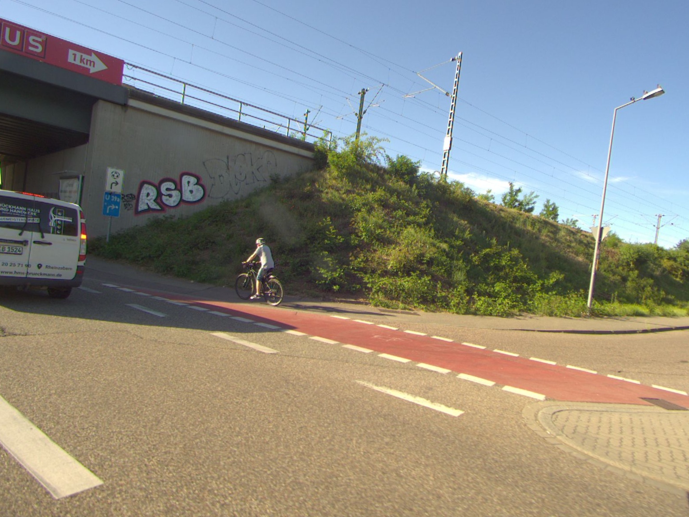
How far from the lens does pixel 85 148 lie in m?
19.7

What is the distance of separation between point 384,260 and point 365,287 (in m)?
1.79

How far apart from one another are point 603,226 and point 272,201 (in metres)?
14.0

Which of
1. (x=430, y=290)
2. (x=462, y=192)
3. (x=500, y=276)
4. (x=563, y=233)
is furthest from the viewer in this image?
(x=563, y=233)

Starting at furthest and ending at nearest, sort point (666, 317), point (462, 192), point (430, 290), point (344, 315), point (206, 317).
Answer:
point (462, 192) → point (666, 317) → point (430, 290) → point (344, 315) → point (206, 317)

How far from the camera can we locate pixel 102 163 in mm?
18737

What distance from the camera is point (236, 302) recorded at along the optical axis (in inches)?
446

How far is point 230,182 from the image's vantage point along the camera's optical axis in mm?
21777

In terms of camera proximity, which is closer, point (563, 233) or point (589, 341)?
point (589, 341)

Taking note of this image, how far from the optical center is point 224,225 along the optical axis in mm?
17620

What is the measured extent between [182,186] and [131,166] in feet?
6.89

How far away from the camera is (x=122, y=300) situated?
9.47 m

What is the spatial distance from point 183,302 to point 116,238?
420 inches

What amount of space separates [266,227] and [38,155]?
63.6 ft

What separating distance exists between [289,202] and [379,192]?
14.2 ft

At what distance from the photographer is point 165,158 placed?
20122 millimetres

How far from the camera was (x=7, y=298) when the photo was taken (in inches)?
319

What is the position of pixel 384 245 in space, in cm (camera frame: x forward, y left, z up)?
(1714, -157, 49)

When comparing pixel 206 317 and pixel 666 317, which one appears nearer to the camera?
pixel 206 317

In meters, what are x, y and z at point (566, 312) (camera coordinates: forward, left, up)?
(16.62, -8.74, -2.03)

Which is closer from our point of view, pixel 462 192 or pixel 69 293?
pixel 69 293

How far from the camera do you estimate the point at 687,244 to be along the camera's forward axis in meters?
48.3

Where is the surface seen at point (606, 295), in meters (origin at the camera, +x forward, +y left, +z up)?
(25.50, -15.87, -2.13)
